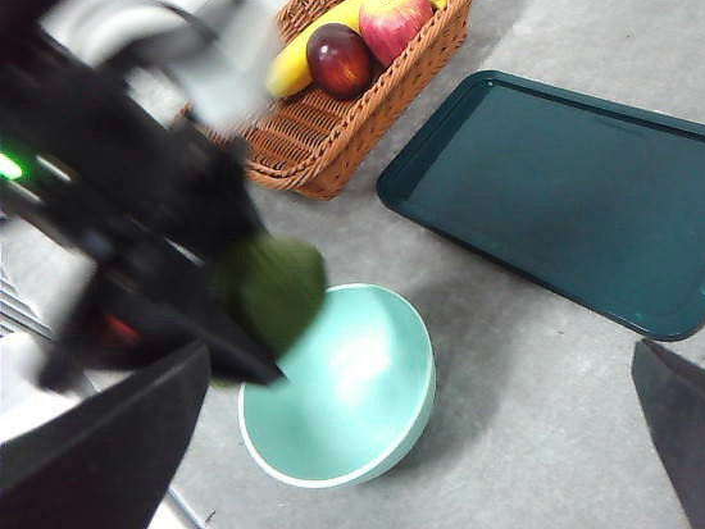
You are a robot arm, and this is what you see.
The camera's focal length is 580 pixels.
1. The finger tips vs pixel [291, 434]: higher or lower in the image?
Higher.
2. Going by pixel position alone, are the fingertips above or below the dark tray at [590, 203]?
Below.
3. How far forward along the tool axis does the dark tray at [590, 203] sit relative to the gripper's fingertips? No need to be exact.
Approx. 11 inches.
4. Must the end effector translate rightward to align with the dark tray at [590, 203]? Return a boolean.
True
